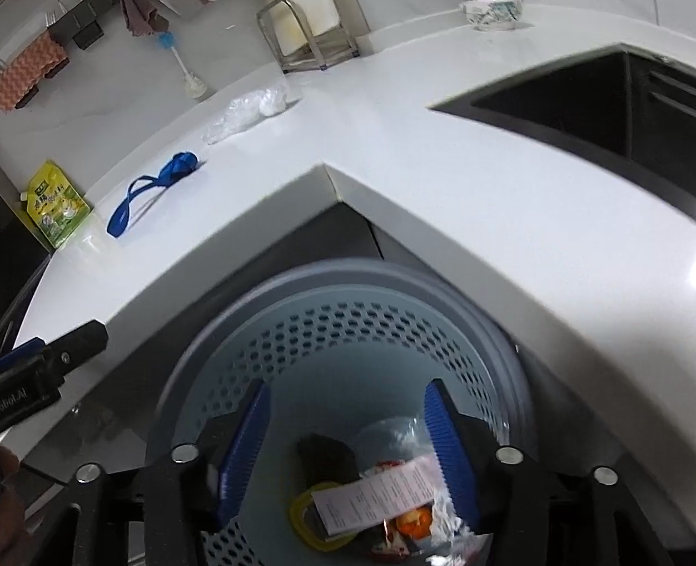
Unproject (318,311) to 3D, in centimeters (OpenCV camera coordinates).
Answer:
(-2.4, 2.3, 28.2)

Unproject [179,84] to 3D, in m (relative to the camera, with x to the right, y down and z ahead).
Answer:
(-0.363, -0.440, 0.589)

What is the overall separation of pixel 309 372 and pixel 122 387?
7.29 inches

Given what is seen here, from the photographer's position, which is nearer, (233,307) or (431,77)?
(233,307)

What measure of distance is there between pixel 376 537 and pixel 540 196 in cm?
36.1

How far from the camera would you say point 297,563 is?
0.228 meters

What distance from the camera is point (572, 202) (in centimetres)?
12.8

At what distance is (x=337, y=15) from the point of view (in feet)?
1.325

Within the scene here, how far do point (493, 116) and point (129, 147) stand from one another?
28.82 inches

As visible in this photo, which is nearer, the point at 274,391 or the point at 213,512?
the point at 213,512

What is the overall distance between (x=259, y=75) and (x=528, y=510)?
2.742 ft

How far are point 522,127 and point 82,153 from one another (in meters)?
0.810

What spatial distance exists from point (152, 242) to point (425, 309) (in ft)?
0.775

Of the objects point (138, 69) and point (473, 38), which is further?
point (138, 69)

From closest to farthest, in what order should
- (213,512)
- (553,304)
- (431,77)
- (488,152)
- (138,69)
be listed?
(213,512) < (553,304) < (488,152) < (431,77) < (138,69)

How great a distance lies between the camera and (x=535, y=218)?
0.427 ft

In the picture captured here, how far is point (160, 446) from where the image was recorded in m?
0.211

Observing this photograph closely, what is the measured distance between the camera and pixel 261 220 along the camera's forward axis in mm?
238

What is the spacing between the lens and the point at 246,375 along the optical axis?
0.962 ft

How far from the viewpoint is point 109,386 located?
0.243 meters

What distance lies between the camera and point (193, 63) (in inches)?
22.75

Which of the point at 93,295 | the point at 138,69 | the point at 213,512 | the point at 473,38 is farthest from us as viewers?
the point at 138,69

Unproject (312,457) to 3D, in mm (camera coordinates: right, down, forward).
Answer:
(-42, 203, 363)
